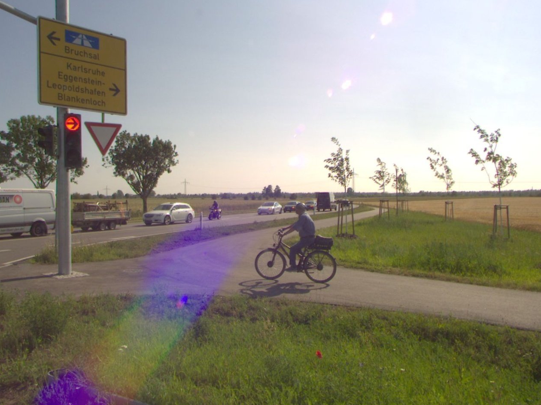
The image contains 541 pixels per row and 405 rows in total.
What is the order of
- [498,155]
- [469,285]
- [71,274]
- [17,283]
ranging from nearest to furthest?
[17,283], [71,274], [469,285], [498,155]

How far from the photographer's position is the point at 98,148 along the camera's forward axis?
9698 millimetres

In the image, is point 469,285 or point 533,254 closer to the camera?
point 469,285

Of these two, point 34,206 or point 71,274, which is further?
point 34,206

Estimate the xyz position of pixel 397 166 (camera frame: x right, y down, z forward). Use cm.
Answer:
(1395, -379, 4789)

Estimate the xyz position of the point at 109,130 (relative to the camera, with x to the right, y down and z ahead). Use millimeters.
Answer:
(-3742, -1609, 9481)

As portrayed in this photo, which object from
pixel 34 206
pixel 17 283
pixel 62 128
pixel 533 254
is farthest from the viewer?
pixel 62 128

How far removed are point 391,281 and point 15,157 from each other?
34.6 meters

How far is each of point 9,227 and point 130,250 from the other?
8.47 metres

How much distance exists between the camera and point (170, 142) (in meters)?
49.4

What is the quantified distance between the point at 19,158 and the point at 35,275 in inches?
1228

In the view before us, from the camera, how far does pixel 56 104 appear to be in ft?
28.3

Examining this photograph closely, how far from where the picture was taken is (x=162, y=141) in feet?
156

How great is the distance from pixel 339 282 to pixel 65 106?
279 inches

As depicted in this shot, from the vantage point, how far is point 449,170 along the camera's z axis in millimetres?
37129

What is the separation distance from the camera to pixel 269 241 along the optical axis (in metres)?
19.0

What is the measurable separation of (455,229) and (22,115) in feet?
120

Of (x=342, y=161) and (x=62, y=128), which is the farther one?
(x=62, y=128)

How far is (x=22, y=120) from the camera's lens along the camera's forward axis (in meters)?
36.4

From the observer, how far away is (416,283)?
32.6 feet

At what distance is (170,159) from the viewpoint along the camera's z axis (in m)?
52.7

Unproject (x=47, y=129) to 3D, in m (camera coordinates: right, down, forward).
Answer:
(-19.85, -6.30, 36.05)

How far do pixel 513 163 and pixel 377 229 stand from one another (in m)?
7.71
